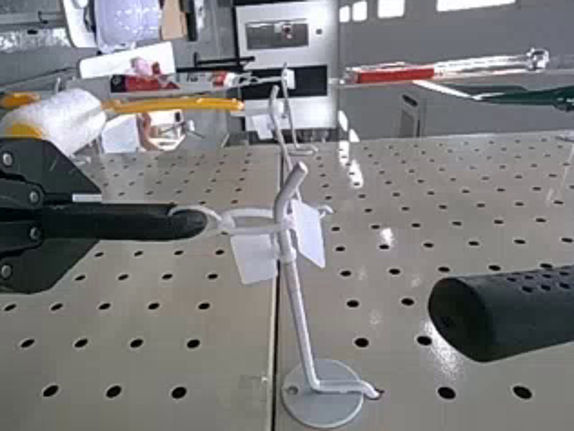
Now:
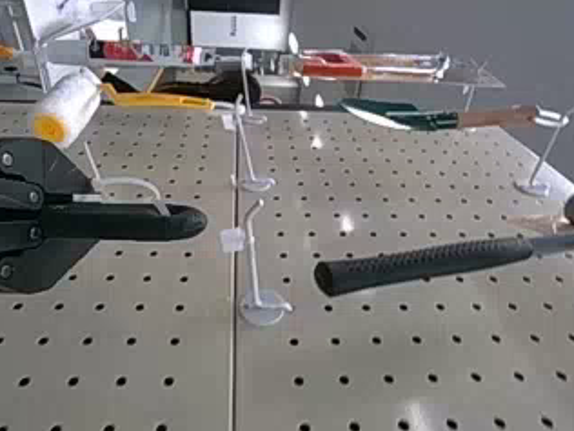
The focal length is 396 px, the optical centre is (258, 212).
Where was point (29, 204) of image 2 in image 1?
on the gripper
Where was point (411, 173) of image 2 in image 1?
[526, 190]
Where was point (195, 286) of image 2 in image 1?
[211, 355]
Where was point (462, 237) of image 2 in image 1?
out of view
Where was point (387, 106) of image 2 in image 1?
[484, 89]
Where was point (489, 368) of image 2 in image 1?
out of view
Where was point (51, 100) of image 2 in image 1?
[32, 108]
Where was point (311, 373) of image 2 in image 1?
out of view
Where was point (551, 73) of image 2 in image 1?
out of view
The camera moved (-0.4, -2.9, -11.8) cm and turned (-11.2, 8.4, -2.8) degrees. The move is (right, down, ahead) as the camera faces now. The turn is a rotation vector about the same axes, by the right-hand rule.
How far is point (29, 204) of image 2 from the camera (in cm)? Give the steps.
In image 1: it moves with the camera, so can't triangulate
Depth ≈ 12.0 cm
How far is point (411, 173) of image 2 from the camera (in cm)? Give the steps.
In image 1: (526, 190)
Lens distortion: small
Corrected for the turn = (526, 190) rotated by (11.2, -8.4, 2.8) degrees = (456, 127)
Parallax in y = 127 - 173 = -46 px
Pixels from centre = 127 - 212 = -85 px
Depth = (focal length · move down - pixels from centre · move ahead) / parallax = (396 · (-2.9) - (-85) · (-11.8)) / (-46) = (-1148.4 - 1003) / (-46) = -2151.4 / (-46) = 46.8 cm
